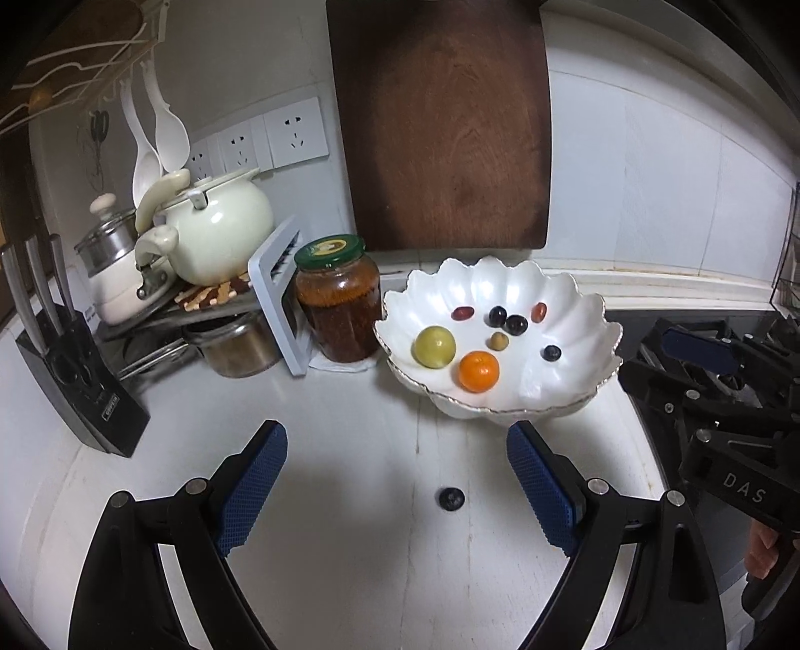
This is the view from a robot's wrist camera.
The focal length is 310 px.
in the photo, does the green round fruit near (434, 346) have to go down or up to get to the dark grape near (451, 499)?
down
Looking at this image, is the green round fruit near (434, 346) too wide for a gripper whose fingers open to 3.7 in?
Nope
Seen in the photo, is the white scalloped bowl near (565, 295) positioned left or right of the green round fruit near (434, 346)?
right
